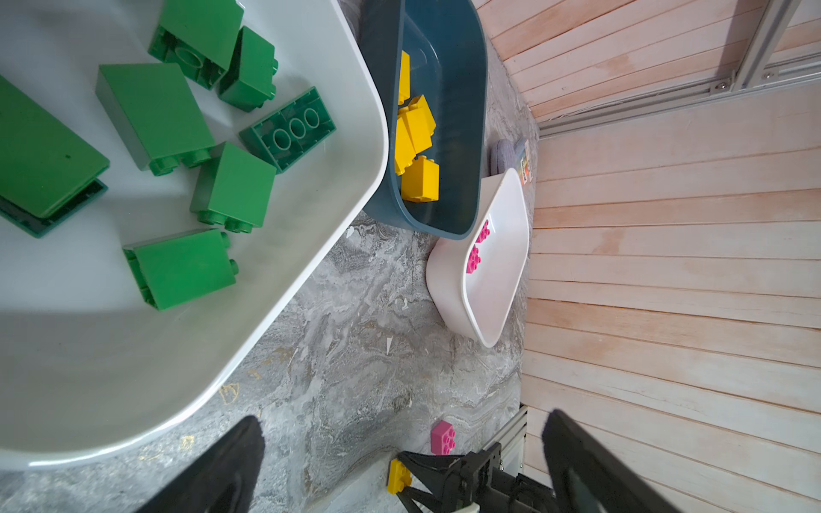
- Estimate how far from the lens the green bricks at [231, 182] is.
A. 0.167 metres
B. 0.100 metres
- A
- Based on the wrist camera, what up or down move of the end effector aligns it with the green bricks at [231, 182]?
A. 0.053 metres down
B. 0.053 metres up
- B
- is the green bricks at [231, 182] on the gripper's right side
A. No
B. Yes
- A
